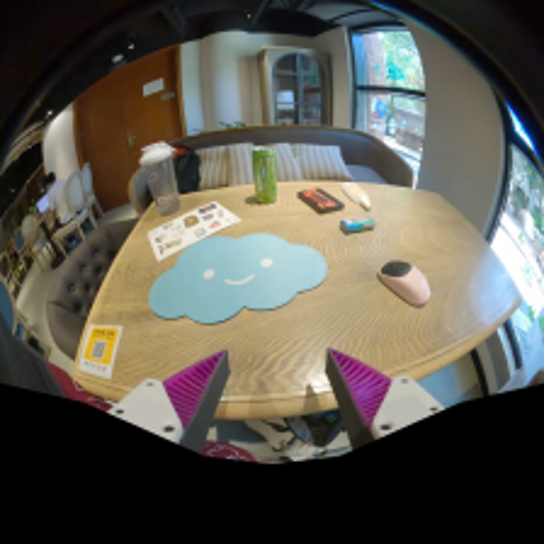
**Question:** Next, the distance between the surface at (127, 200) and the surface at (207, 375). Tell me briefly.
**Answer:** Just about 139.8 in.

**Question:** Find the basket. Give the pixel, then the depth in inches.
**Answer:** I can't see the basket here.

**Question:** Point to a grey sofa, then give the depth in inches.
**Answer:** (292, 137), 52.5 in

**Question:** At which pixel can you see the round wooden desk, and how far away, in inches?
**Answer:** (365, 329), 10.9 in

